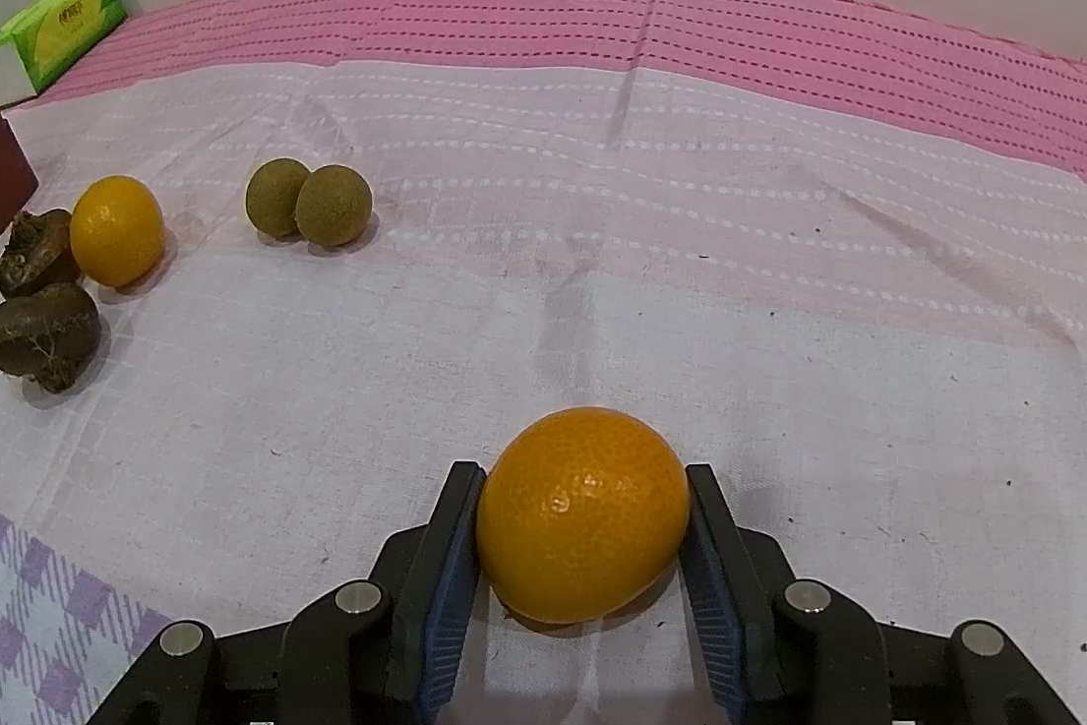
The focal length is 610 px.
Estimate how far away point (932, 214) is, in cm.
18.8
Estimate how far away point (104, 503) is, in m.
0.117
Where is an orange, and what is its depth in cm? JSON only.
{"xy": [580, 520], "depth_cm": 9.3}
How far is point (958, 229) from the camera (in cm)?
18.3
